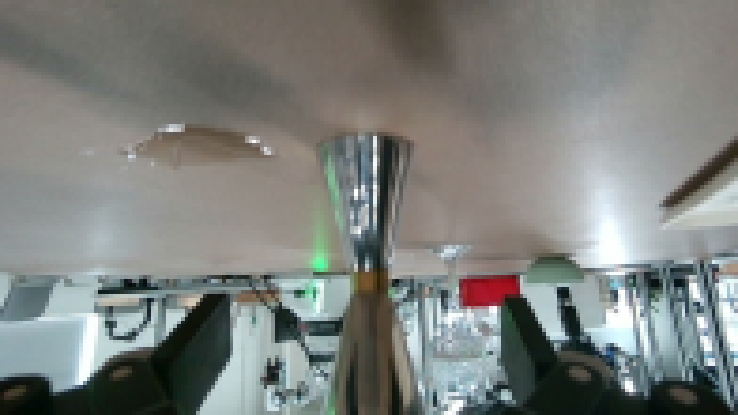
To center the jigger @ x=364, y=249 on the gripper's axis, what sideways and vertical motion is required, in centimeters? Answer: Left: 0.1 cm, up: 2.1 cm.
